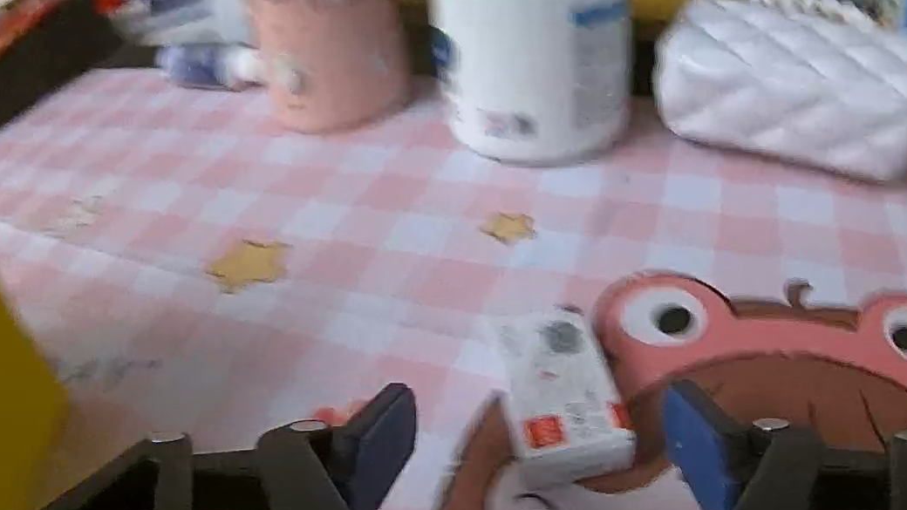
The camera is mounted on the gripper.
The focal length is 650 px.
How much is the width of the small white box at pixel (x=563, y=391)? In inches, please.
~1.3 inches

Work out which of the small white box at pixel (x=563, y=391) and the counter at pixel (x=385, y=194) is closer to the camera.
the small white box

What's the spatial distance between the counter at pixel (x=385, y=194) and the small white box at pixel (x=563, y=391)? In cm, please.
~14.8 centimeters

